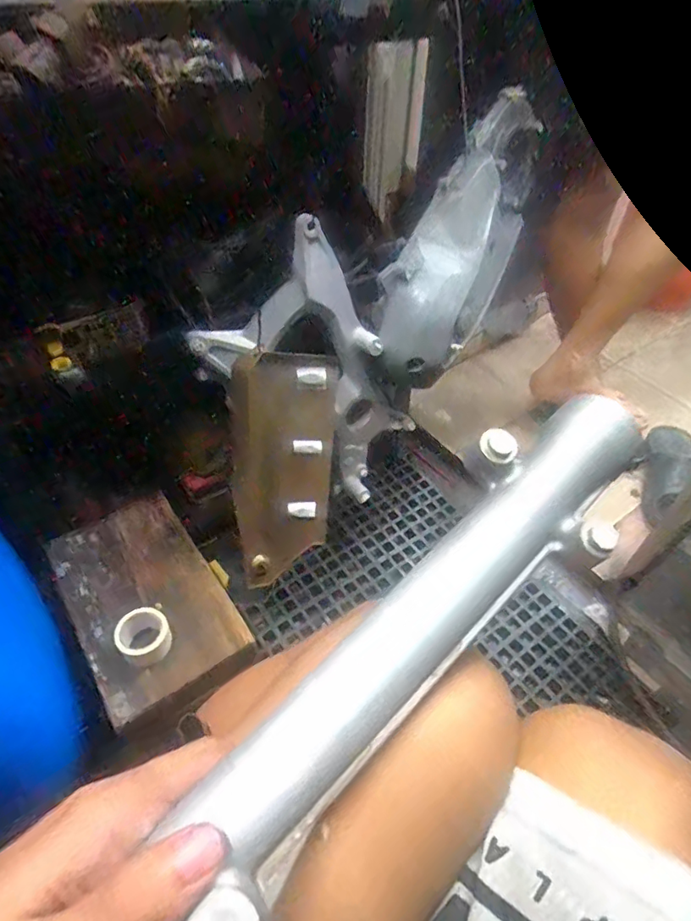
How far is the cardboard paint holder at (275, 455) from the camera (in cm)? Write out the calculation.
Edges: (283, 353), (271, 585)
True size ≈ 31.2 cm
Apparent size = sqrt((283 - 271)^2 + (585 - 353)^2) = 232 px
Focal length ≈ 520 px
Distance = focal length * true size / apparent size = 520 * 31.2 / 232 = 69.9 cm
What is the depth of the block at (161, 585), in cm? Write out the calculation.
Edges: (70, 531), (166, 732)
True size ≈ 27.0 cm
Apparent size = sqrt((166 - 70)^2 + (732 - 531)^2) = 223 px
Distance = focal length * true size / apparent size = 520 * 27.0 / 223 = 63.0 cm
